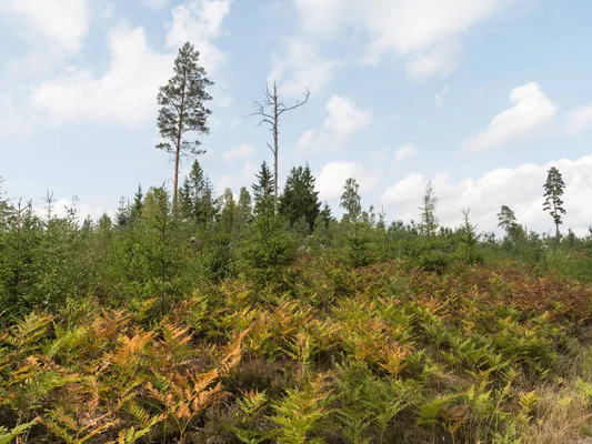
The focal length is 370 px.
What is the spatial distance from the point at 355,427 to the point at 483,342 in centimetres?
350

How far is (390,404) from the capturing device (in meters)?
3.58

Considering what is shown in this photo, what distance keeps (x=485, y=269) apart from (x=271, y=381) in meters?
11.0

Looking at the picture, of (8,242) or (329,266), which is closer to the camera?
(8,242)

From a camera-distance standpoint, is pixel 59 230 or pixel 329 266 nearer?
pixel 59 230

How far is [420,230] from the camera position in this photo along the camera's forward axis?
61.7 feet

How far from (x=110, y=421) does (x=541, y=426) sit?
4.45 m

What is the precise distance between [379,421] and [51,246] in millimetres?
6113

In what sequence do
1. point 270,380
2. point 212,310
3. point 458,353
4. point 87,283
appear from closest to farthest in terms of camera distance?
1. point 270,380
2. point 458,353
3. point 212,310
4. point 87,283

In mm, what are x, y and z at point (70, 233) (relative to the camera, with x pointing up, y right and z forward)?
(-267, -5108, 8227)

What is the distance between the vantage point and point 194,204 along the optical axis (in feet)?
134

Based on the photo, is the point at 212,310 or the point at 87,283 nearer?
the point at 212,310

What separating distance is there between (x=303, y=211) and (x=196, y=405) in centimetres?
3414

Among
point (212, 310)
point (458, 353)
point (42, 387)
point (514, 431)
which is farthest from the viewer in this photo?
point (212, 310)

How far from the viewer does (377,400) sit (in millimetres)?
3670

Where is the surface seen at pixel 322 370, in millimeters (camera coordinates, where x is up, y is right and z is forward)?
(-1981, 353, 4917)

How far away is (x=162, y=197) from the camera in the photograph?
628 centimetres

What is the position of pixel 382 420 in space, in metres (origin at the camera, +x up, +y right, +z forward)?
(-1.85, 0.80, 3.44)

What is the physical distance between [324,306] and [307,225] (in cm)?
1752

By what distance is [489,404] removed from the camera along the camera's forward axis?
13.1 feet

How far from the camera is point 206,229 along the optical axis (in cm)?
1851

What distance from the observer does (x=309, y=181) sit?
41.0 m

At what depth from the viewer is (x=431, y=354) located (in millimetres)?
5750
